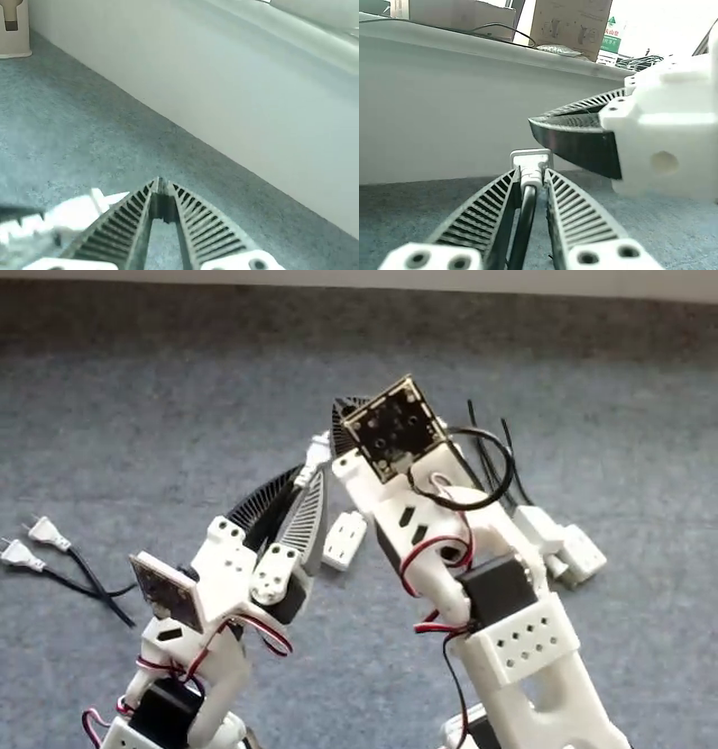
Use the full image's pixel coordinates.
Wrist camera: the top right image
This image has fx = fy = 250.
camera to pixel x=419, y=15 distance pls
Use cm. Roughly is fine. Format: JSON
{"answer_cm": 37}
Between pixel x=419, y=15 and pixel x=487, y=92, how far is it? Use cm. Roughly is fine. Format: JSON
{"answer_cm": 16}
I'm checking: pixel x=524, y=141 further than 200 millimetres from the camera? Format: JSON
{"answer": true}
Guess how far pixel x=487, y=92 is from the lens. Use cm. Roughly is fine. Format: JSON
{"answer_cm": 47}
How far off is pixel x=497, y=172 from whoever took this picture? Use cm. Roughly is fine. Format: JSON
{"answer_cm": 54}
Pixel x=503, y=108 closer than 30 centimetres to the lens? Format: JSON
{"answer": false}
